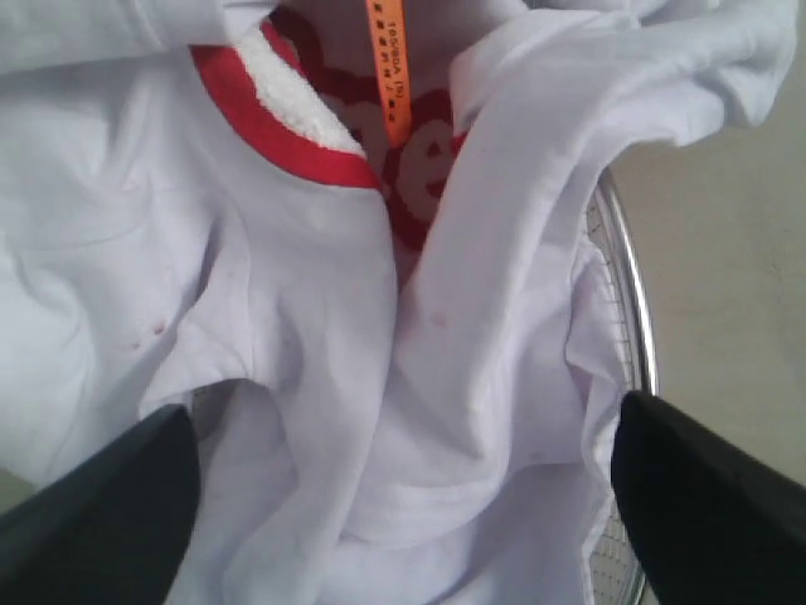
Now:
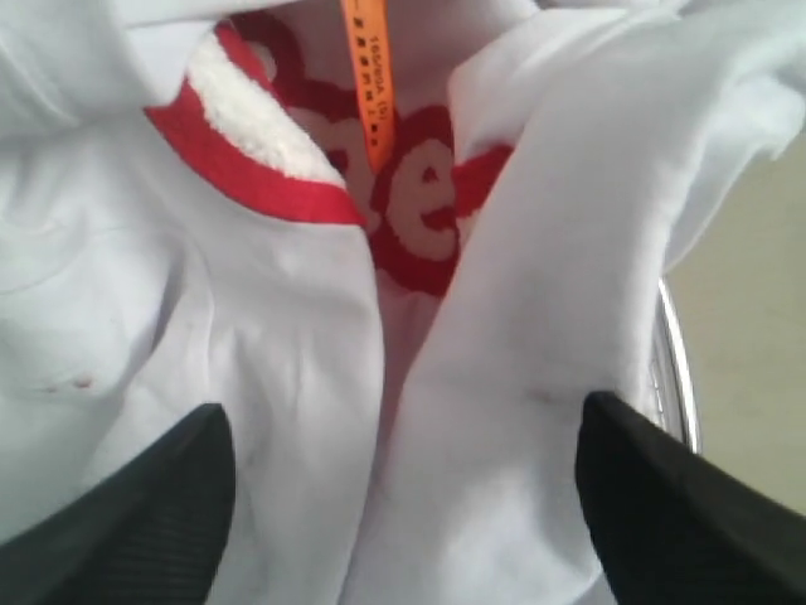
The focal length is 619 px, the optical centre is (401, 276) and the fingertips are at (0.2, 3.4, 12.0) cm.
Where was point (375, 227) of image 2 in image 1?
[388, 195]
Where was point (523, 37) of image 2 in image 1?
[511, 31]
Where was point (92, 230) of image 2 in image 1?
[154, 189]
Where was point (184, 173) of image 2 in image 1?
[235, 142]
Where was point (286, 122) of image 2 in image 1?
[319, 103]
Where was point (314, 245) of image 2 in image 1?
[341, 205]
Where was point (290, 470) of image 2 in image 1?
[317, 393]
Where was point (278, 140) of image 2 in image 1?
[314, 117]
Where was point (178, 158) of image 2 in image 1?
[231, 129]
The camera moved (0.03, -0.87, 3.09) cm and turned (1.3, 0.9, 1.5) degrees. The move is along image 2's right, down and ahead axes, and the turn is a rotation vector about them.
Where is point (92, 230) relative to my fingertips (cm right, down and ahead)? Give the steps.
Same point in image 1: (154, 189)
Lens distortion: small
With the camera's turn undone = (154, 189) rotated by (-1.3, -0.9, -1.5) degrees = (141, 209)
Parallax in x = 141 - 92 = 49 px
Pixels from centre = 141 - 401 = -260 px
Depth = (focal length * move right - pixels from centre * move ahead) / parallax = (619 * 0.03 - (-260) * 3.09) / 49 = (18.57 - (-803.4)) / 49 = 821.97 / 49 = 16.8 cm
Right of the camera = (x - centre x) * depth / focal length = (92 - 401) * 16.8 / 619 = -8.4 cm
Down from the camera = (y - centre y) * depth / focal length = (230 - 276) * 16.8 / 619 = -1.2 cm
From the fingertips = (right, down, depth) - fingertips = (-8.4, -1.2, 16.8) - (0.2, 3.4, 12.0) = (-8.6, -4.6, 4.8) cm
Would closing now pinch that exact spot? no
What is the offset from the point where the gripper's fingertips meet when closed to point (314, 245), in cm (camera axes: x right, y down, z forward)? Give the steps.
Same point in image 1: (341, 205)
Lens distortion: small
With the camera's turn undone = (341, 205) rotated by (-1.3, -0.9, -1.5) degrees = (330, 221)
Parallax in y = 221 - 245 = -24 px
Pixels from centre = 221 - 276 = -55 px
Depth = (focal length * move down - pixels from centre * move ahead) / parallax = (619 * (-0.87) - (-55) * 3.09) / (-24) = (-538.53 - (-169.95)) / (-24) = -368.58 / (-24) = 15.4 cm
Right of the camera = (x - centre x) * depth / focal length = (314 - 401) * 15.4 / 619 = -2.2 cm
Down from the camera = (y - centre y) * depth / focal length = (245 - 276) * 15.4 / 619 = -0.8 cm
From the fingertips = (right, down, depth) - fingertips = (-2.2, -0.8, 15.4) - (0.2, 3.4, 12.0) = (-2.4, -4.2, 3.4) cm
Would closing now pinch that exact spot? no
